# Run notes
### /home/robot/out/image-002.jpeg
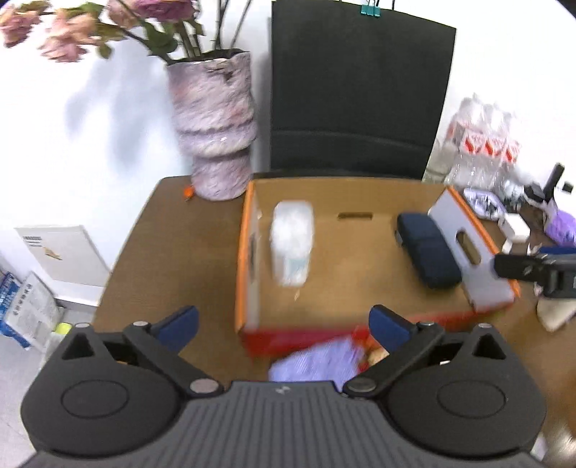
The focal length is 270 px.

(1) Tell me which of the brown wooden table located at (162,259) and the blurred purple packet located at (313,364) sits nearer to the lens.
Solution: blurred purple packet
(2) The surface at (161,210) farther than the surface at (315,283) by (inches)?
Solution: 4.0
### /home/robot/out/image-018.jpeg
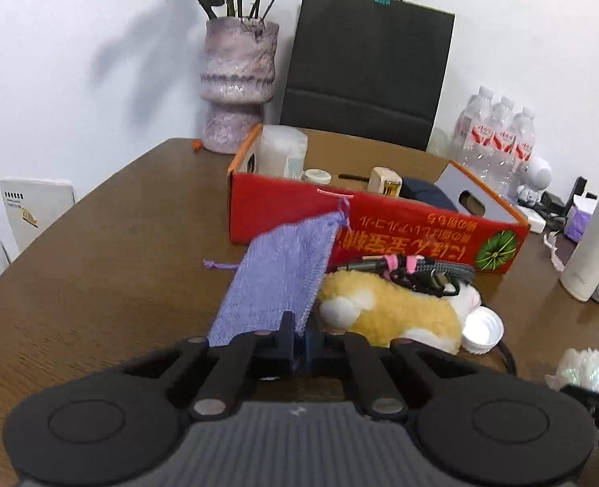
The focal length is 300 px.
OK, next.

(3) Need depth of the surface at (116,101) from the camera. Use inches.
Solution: 21.5
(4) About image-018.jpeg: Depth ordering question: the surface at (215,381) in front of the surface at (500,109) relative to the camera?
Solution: yep
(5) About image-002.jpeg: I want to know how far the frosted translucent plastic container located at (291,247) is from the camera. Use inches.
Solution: 11.4
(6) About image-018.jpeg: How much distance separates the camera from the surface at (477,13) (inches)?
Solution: 15.9
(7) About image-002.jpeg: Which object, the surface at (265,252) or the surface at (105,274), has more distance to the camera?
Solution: surface at (105,274)
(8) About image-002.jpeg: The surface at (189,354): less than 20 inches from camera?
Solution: yep
